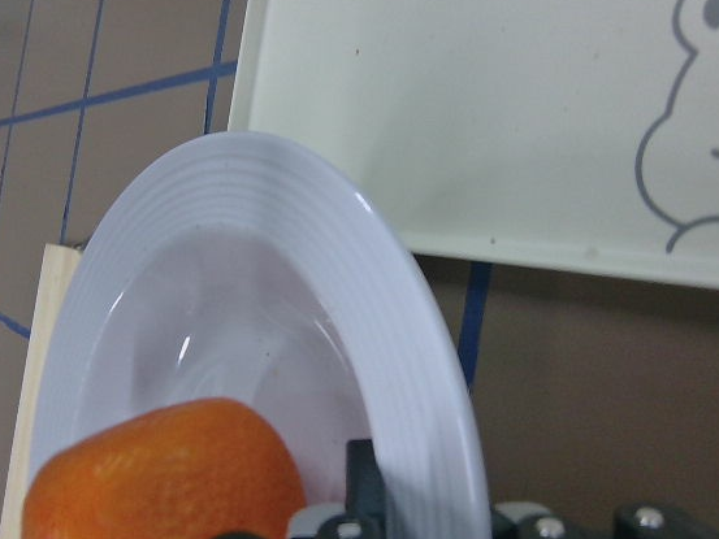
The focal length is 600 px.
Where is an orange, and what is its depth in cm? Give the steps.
Location: (183, 474)
Edges: (24, 514), (292, 463)
Apparent span = √((292 − 24)² + (514 − 463)²) = 273 px
Physical span ≈ 7.5 cm
Distance from the camera = focal length × physical span ÷ apparent span = 600 × 7.5 ÷ 273 = 16.5 cm
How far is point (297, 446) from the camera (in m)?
0.196
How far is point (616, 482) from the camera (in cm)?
20.6
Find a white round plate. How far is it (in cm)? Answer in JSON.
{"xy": [242, 277], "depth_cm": 18.9}
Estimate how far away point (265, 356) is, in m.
0.203
